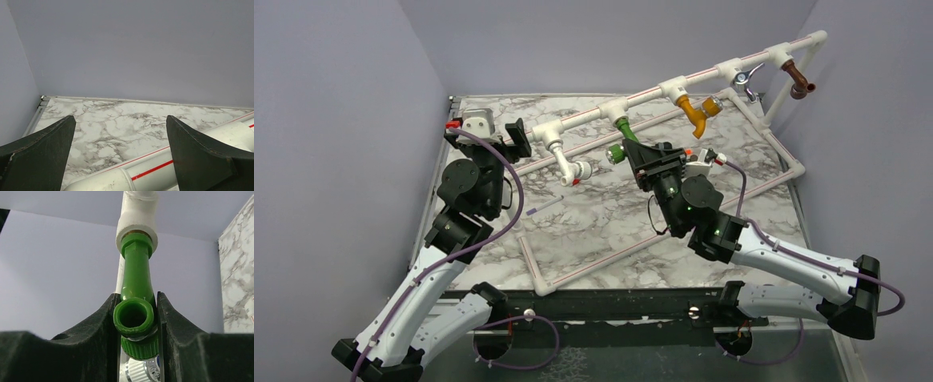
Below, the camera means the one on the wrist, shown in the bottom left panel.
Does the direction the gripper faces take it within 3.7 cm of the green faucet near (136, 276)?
Yes
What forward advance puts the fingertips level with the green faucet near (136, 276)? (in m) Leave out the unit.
0.005
